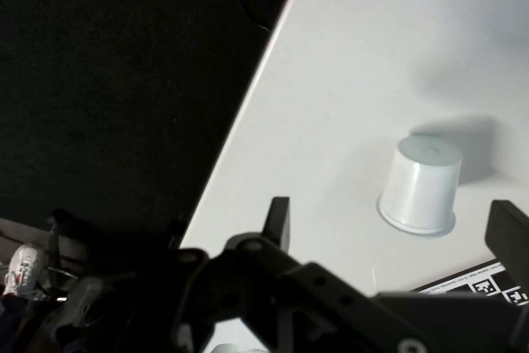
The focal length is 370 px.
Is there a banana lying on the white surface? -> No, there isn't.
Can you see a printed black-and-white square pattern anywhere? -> Yes, near the lower right.
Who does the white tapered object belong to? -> Can't tell from the photo.
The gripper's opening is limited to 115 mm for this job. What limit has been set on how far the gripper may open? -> The gripper's opening is limited to 115 mm.
Does the object located at 420,195 measure wider than 3.7 inches across? Reply YES or NO. -> NO
